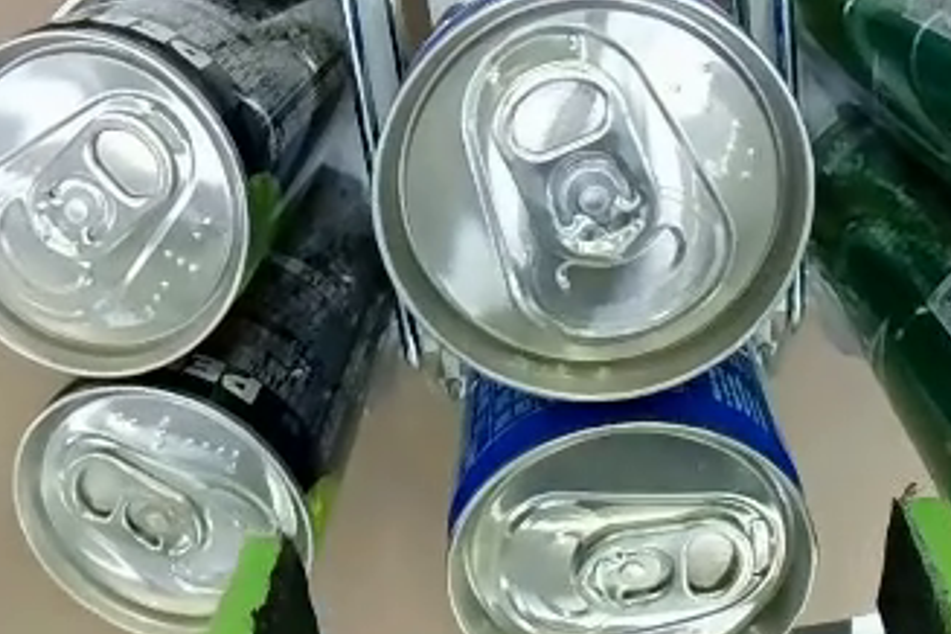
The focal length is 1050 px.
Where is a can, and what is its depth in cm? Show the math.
Pixel: (629, 554)
Edges: (451, 551), (807, 520)
Size in pixels = sqrt((807 - 451)^2 + (551 - 520)^2) = 357 px
Physical size ≈ 5.0 cm
Distance = focal length * physical size / size in pixels = 1050 * 5.0 / 357 = 14.7 cm
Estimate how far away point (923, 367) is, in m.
0.17
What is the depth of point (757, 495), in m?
0.14
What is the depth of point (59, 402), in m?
0.15
